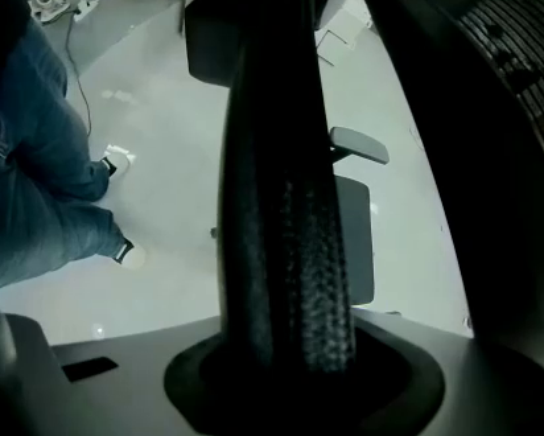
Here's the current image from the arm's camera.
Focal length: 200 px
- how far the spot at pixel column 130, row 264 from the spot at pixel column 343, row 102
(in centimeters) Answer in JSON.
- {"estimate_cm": 192.9}
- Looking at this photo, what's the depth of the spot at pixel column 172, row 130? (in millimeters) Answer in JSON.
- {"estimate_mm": 1064}
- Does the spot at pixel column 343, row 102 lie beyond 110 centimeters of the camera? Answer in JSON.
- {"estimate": true}
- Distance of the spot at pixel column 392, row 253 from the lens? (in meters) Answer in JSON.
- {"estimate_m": 1.363}
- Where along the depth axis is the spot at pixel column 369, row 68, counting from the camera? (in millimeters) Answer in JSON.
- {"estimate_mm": 1865}
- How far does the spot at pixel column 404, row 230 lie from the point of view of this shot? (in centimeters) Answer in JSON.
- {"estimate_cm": 146.0}
